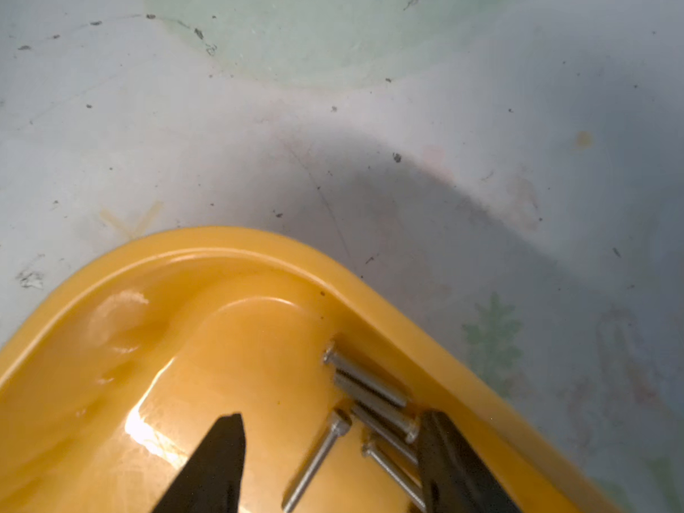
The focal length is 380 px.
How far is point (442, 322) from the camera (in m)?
0.144
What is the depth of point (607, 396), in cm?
14.1
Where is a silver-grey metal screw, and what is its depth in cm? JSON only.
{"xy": [332, 358], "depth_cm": 13.9}
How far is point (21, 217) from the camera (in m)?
0.151
